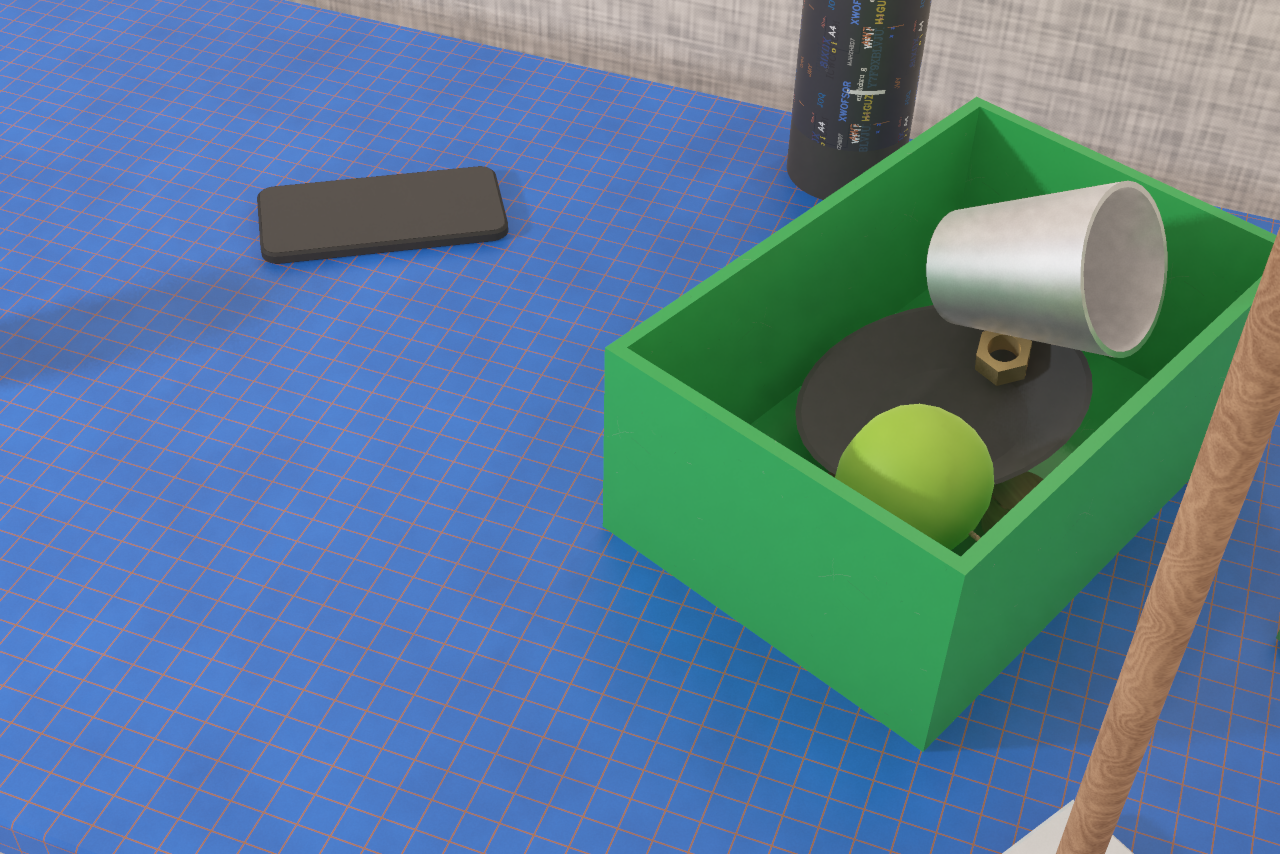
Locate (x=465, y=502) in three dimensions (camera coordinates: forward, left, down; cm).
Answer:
(85.4, 9.0, 3.9)

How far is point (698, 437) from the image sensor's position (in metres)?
0.74

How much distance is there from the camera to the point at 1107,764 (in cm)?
57.4

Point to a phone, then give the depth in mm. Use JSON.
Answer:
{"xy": [380, 214], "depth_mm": 1018}

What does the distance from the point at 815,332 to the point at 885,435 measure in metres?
0.18

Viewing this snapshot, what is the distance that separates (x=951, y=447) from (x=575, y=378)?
0.876ft

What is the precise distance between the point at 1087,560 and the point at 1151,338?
0.573ft

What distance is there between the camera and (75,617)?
79.2 centimetres

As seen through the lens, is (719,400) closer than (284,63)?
Yes

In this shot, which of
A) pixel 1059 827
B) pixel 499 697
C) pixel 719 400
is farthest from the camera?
pixel 719 400

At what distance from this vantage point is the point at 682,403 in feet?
2.43

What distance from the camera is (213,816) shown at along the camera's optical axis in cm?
71.4

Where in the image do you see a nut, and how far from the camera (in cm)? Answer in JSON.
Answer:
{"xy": [999, 368], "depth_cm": 84.3}

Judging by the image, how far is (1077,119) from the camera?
139.3 centimetres

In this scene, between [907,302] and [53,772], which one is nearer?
[53,772]

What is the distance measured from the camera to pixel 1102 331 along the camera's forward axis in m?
0.82

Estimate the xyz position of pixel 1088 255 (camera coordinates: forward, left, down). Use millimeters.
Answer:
(843, -228, -87)

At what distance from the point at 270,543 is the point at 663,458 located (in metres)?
0.21

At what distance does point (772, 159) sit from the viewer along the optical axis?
1086mm
